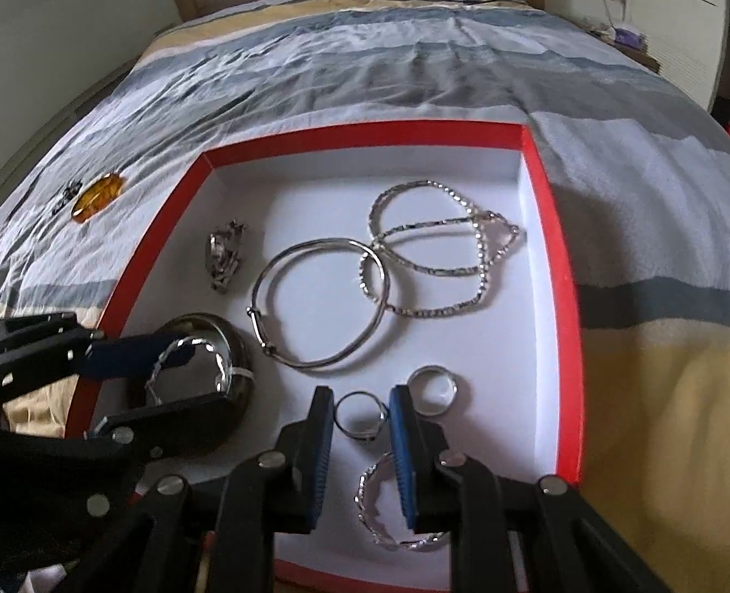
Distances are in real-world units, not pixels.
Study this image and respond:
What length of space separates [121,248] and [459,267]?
0.815 feet

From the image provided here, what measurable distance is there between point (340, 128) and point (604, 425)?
19.5 centimetres

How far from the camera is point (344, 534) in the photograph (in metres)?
0.100

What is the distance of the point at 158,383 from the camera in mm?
146

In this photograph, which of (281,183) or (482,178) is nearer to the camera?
(482,178)

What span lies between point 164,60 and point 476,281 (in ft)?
4.717

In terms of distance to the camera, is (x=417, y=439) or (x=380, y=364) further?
(x=380, y=364)

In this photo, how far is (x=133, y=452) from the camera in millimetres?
78

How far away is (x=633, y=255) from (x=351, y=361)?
15.3cm

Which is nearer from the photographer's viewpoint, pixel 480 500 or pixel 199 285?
pixel 480 500

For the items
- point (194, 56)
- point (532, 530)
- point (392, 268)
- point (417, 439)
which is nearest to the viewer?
point (532, 530)

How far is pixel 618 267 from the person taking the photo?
132mm

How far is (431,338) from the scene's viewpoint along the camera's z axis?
0.137 metres

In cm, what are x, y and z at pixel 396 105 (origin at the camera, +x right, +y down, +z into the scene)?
(2.6, -16.0, 24.8)

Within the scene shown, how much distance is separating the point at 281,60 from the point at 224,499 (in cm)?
61.5

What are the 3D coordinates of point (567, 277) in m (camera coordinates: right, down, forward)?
(0.068, -0.007, 0.099)

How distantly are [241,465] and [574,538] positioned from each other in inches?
3.20

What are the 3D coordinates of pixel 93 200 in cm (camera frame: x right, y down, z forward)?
(-29.5, -10.8, 26.7)

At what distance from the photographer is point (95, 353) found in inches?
4.49

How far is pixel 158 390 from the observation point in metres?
0.144

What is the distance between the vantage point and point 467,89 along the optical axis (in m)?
0.260

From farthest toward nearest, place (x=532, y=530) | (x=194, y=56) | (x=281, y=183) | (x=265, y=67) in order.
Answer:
1. (x=194, y=56)
2. (x=265, y=67)
3. (x=281, y=183)
4. (x=532, y=530)

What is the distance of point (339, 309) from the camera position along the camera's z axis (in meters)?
0.152
